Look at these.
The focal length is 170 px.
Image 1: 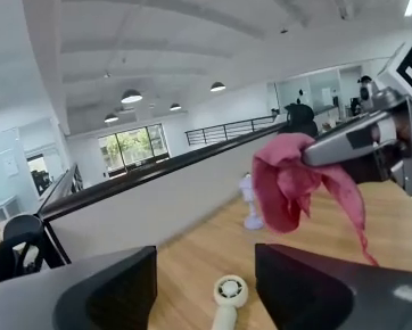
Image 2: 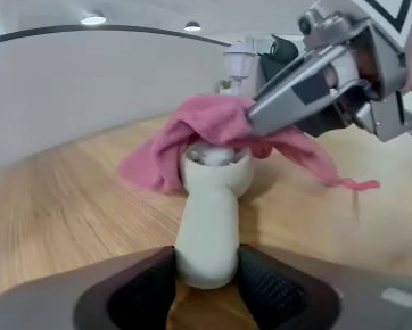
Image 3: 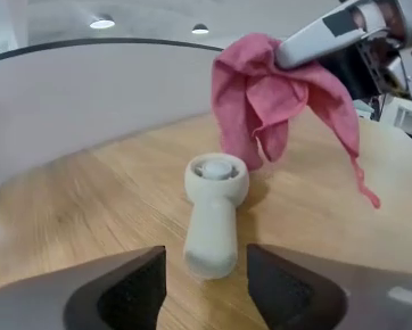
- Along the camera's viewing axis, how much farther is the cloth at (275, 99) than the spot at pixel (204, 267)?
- 6 cm
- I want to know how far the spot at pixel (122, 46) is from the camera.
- 36 cm
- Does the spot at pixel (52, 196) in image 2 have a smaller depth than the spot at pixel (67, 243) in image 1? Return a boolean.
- true
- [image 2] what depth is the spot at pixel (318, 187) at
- 18 cm
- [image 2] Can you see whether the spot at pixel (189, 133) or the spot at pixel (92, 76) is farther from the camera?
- the spot at pixel (92, 76)
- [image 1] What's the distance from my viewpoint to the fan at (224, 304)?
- 30 cm
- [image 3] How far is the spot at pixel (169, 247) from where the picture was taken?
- 15 cm
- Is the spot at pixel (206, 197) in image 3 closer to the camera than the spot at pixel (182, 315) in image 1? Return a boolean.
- true
